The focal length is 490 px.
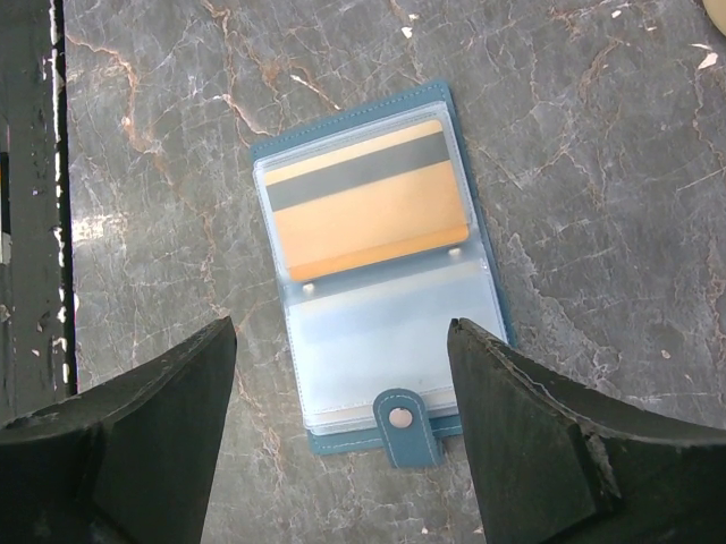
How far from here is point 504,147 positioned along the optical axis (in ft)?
0.735

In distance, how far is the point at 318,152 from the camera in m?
0.224

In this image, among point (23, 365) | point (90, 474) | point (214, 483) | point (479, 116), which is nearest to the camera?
point (90, 474)

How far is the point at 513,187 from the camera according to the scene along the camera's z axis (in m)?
0.222

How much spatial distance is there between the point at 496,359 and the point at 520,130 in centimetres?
14.8

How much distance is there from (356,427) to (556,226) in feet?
0.411

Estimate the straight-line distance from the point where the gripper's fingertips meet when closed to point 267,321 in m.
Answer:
0.107

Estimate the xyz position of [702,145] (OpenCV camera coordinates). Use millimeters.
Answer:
(139, -52, 205)

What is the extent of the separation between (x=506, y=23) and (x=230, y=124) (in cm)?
14.5

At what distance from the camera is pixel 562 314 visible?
0.214m

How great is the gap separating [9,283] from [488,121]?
0.958 feet

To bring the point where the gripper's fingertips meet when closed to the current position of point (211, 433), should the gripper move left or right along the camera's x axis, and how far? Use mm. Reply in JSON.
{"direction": "left", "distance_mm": 31}

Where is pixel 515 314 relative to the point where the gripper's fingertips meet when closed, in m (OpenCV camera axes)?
(0.074, 0.002, 0.069)

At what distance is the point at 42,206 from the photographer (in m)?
0.289

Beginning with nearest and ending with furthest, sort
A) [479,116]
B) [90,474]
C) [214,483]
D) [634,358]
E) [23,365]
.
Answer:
[90,474]
[634,358]
[479,116]
[214,483]
[23,365]

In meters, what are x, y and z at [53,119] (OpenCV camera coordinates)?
(-0.189, -0.093, 0.291)

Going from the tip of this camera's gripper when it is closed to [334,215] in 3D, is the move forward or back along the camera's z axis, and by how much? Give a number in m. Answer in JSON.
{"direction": "forward", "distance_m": 0.075}

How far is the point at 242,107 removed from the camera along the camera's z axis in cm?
25.9

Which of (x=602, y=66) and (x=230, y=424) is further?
(x=230, y=424)

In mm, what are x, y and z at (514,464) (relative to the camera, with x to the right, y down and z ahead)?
(29, 36, 93)

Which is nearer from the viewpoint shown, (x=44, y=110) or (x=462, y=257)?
(x=462, y=257)

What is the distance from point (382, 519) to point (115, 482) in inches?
7.21

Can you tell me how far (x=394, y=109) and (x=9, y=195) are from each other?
24.6 cm

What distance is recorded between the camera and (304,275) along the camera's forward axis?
230mm

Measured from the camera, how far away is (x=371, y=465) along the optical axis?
23.0 cm

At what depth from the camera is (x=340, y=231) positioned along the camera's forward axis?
0.736 feet
